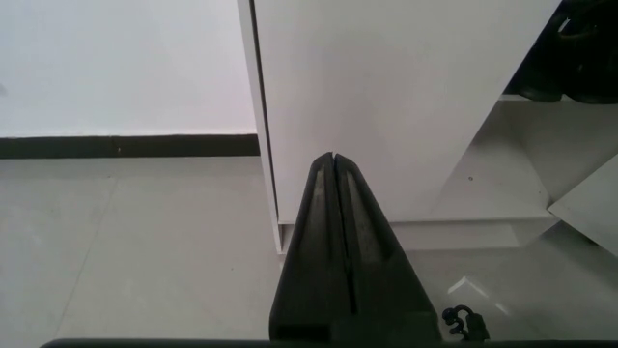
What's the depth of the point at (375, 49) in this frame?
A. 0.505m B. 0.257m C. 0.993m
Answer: B.
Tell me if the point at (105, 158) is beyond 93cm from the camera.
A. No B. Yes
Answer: A.
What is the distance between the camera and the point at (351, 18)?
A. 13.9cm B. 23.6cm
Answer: B.
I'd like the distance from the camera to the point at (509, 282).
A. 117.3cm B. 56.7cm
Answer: B.
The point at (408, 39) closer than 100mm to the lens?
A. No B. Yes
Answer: A.
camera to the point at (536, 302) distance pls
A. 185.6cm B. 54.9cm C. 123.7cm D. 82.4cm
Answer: B.
